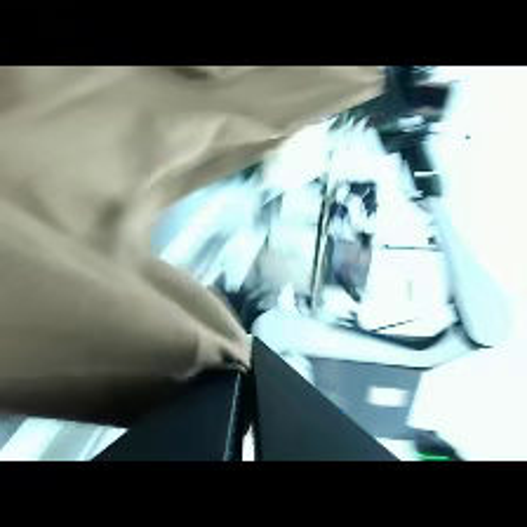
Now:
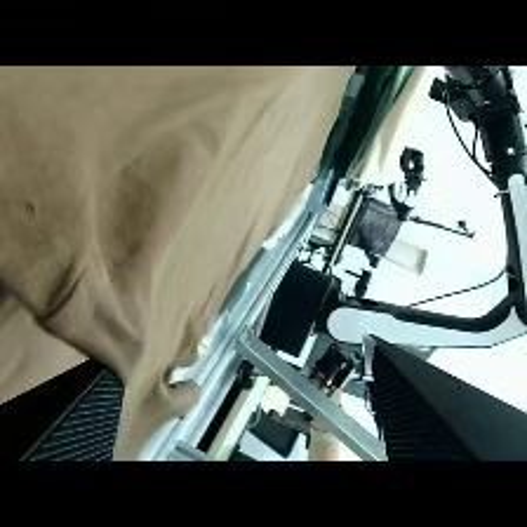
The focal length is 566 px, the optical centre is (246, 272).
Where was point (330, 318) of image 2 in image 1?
[257, 329]
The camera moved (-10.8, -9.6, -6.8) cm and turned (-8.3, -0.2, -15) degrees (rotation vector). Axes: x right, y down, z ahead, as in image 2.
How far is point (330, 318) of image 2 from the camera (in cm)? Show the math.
In image 1: (257, 329)
Lens distortion: small
Corrected for the turn = (257, 329) rotated by (8.3, 0.2, 15) degrees = (255, 249)
Shift in x = 255 − 330 = -75 px
Pixels from centre = 255 − 246 = 9 px
Depth = (focal length × move right − pixels from centre × move ahead) ÷ shift = (566 × (-10.8) − 9 × (-6.8)) ÷ (-75) = (-6112.8 − (-61.2)) ÷ (-75) = -6051.6 ÷ (-75) = 80.7 cm
